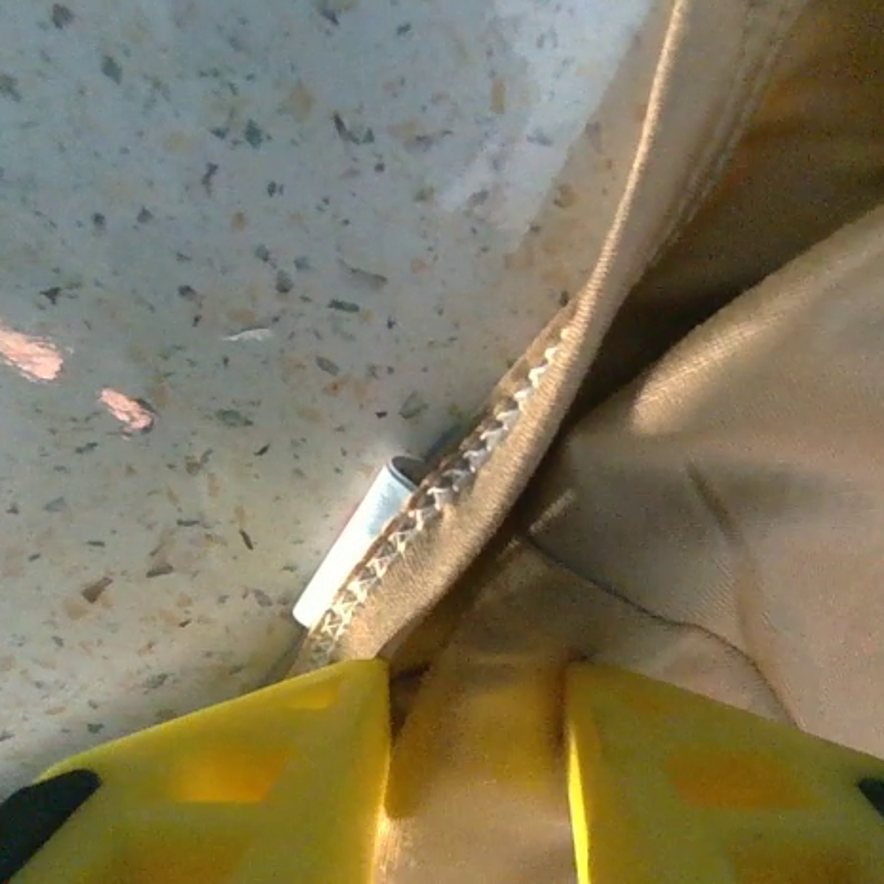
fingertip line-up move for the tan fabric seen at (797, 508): right: 4 cm and up: 2 cm
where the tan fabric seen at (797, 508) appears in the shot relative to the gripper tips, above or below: above
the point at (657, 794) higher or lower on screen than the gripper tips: lower
